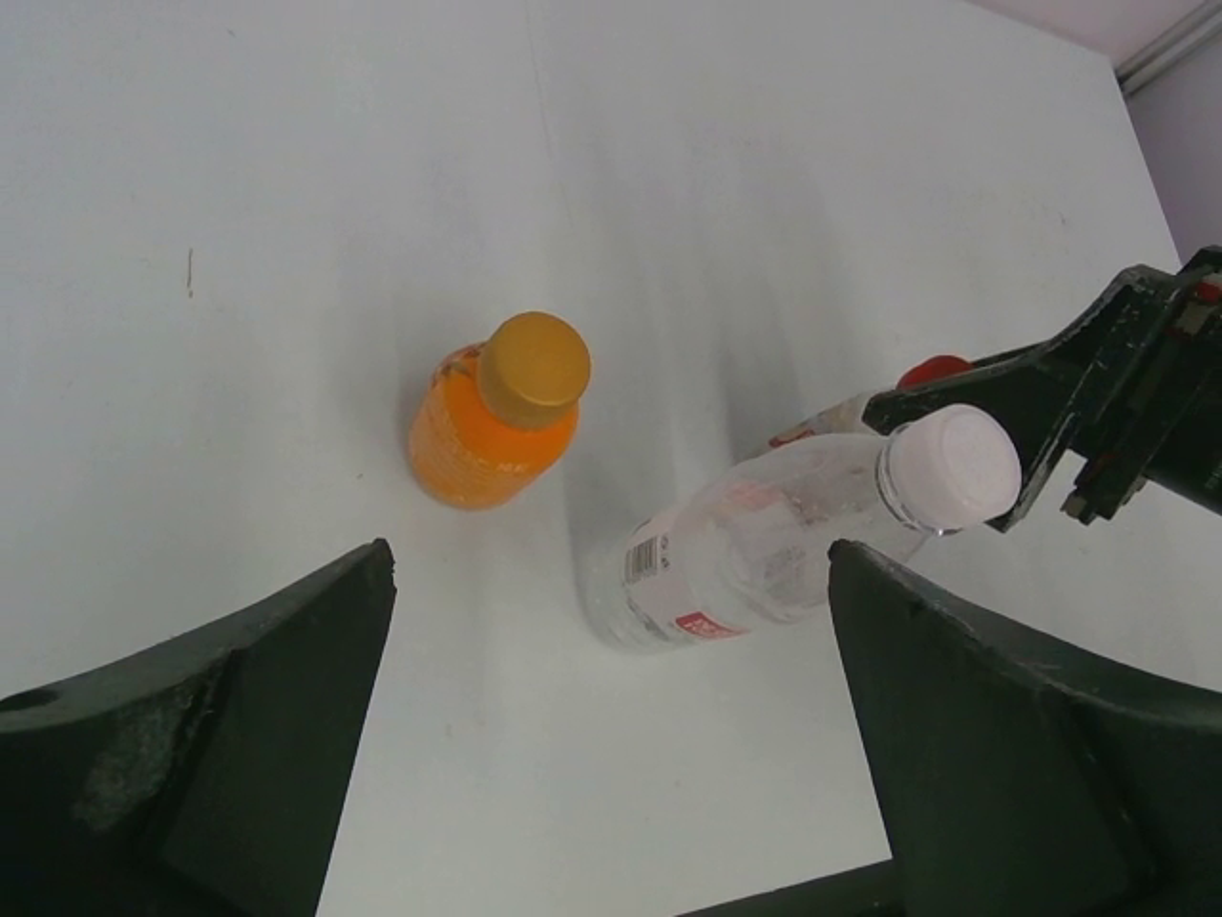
- If this picture were rotated 180 degrees, would the red cap near x=936, y=367 end up to the left or right of the bottle near x=493, y=425?
- Left
- If the bottle near x=493, y=425 started tipping sideways toward the red cap near x=936, y=367, which side of the bottle near x=493, y=425, left or right as the camera sees it, would need a brace?
- Right
